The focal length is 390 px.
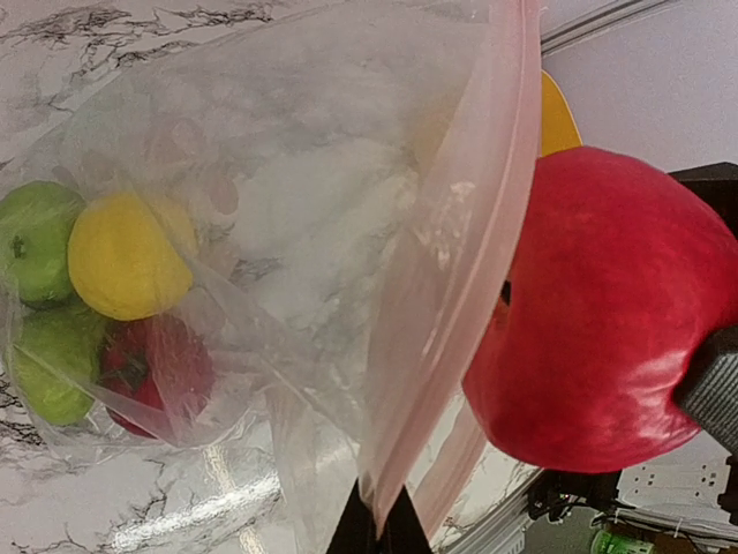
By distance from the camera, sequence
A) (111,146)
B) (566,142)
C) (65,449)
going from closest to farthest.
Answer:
(65,449) → (111,146) → (566,142)

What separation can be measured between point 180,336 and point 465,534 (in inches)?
16.86

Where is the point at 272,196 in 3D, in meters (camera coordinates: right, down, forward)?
(-0.087, -0.073, 0.313)

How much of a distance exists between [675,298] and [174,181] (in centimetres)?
31.4

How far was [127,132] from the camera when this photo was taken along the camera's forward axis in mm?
257

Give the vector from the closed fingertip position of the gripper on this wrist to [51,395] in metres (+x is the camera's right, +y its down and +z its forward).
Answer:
(-0.207, 0.017, 0.088)

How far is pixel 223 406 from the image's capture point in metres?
0.275

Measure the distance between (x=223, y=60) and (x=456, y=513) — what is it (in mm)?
558

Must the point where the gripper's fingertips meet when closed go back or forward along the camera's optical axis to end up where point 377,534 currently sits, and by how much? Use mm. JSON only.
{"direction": "back", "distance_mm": 29}

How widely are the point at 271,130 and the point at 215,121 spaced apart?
5.1 cm

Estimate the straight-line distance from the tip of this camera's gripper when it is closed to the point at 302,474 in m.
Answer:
0.252

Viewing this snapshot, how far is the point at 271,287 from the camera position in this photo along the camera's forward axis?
0.295 metres

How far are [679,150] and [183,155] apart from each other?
2.333ft

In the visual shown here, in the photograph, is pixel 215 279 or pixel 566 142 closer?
pixel 215 279

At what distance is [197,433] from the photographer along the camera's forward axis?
26.1cm

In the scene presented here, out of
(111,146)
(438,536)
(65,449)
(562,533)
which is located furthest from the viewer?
(562,533)

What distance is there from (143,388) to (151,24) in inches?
12.06

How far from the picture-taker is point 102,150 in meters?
0.244

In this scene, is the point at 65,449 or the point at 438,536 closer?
the point at 65,449

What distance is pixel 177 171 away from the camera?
10.80 inches

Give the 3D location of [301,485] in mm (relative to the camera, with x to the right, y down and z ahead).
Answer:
(-66, 177, 310)

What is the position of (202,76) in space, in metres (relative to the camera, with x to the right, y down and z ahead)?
(-0.154, -0.184, 0.288)

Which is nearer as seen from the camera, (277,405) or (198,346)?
(198,346)

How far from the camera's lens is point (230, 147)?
0.300 metres

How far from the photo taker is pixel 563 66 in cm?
61.4

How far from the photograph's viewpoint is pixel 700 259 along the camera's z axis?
0.062m

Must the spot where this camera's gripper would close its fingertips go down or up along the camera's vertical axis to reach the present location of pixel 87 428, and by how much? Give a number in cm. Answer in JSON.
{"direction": "down", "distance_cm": 5.3}
